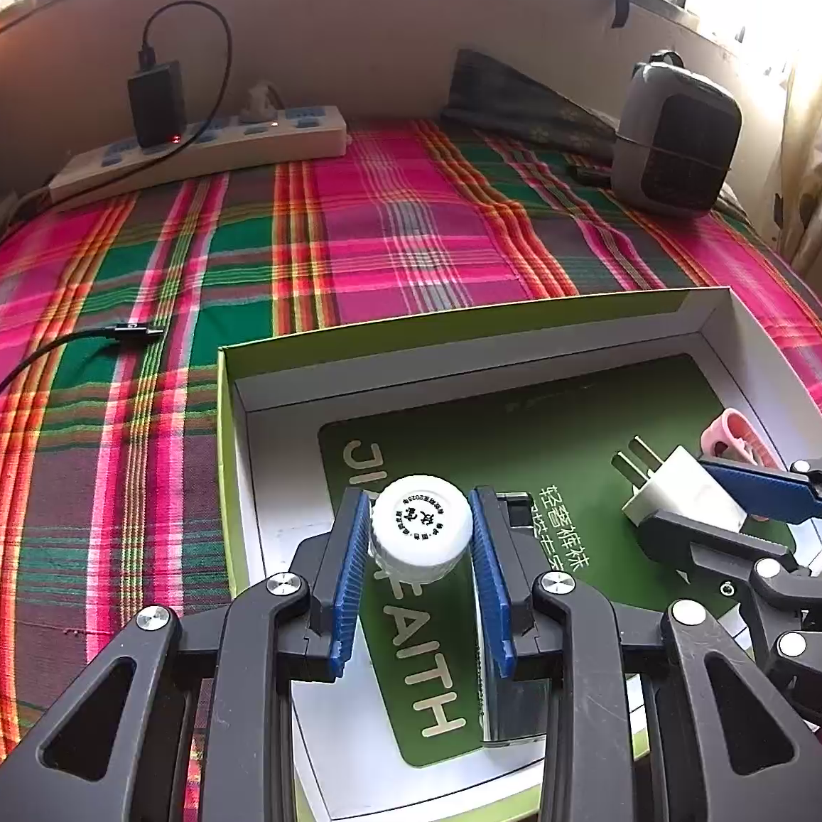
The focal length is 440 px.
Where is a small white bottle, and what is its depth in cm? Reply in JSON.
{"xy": [421, 530], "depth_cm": 11.5}
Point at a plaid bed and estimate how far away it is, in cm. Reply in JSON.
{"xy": [416, 239], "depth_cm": 23.9}
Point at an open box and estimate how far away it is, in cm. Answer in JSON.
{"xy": [473, 345], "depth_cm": 16.3}
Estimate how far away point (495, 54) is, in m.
0.349
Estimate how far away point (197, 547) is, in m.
0.123
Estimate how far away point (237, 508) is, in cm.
10.9
